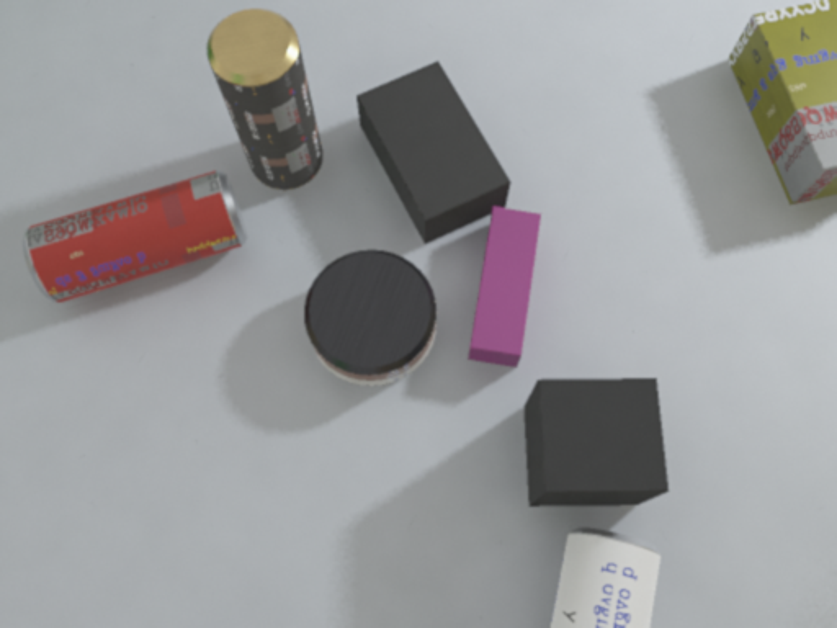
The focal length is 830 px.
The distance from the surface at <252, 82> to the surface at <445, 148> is 0.144 m.
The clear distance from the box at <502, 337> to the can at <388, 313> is 0.024 m.
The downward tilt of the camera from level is 71 deg.
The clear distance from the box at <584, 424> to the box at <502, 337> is 0.026 m.
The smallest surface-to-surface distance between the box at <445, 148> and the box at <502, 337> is 0.005 m.
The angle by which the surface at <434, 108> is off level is 0 deg.
